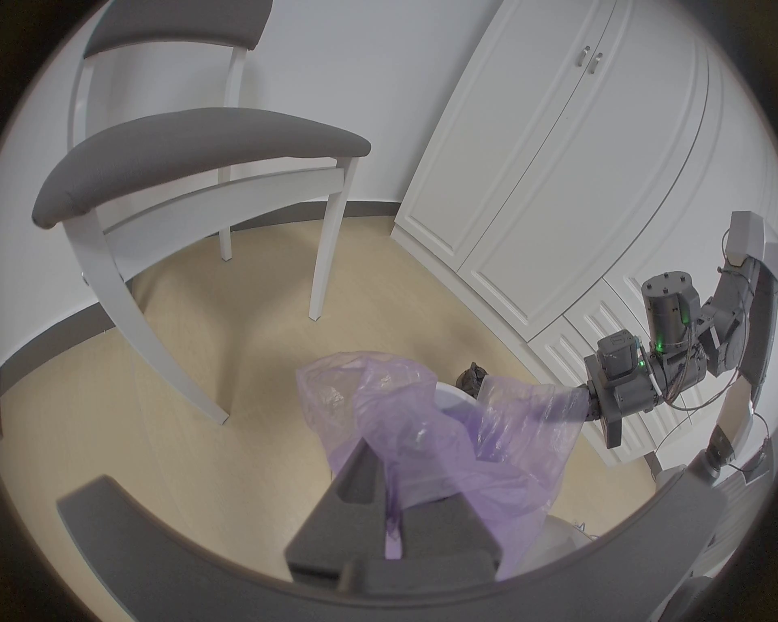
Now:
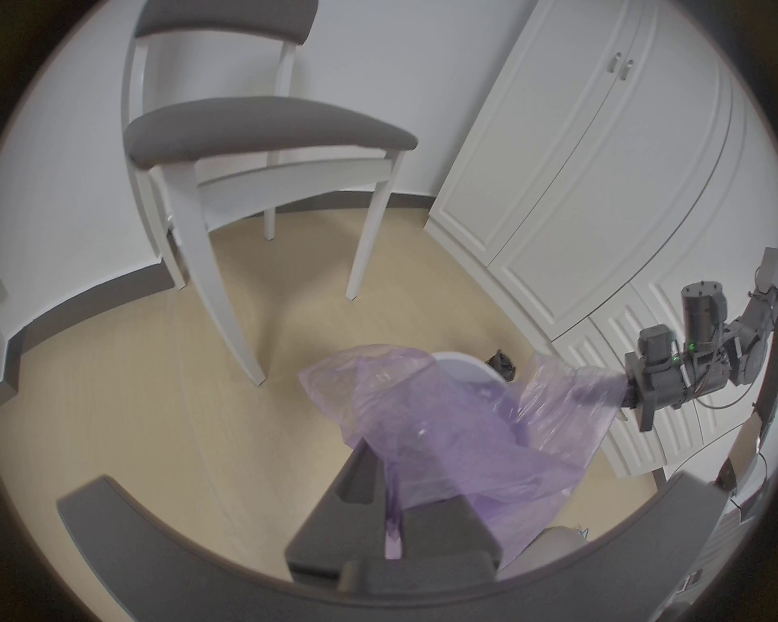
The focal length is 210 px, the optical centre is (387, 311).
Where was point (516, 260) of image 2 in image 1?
[485, 264]
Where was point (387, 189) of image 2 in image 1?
[342, 200]
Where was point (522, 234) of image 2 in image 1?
[490, 237]
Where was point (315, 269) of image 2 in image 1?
[276, 290]
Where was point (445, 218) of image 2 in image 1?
[411, 224]
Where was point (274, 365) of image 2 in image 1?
[237, 400]
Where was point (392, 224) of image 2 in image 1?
[356, 234]
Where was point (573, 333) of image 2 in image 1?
[548, 332]
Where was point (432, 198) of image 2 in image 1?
[397, 204]
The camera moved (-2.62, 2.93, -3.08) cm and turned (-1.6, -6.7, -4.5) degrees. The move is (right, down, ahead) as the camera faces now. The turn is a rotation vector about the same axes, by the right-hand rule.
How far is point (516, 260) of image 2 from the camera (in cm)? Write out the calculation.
Same point in image 1: (485, 264)
Lens distortion: too large to triangulate
Depth by eye ≈ 72.1 cm
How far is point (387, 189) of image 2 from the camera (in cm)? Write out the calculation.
Same point in image 1: (342, 200)
Lens distortion: too large to triangulate
Depth by eye ≈ 36.9 cm
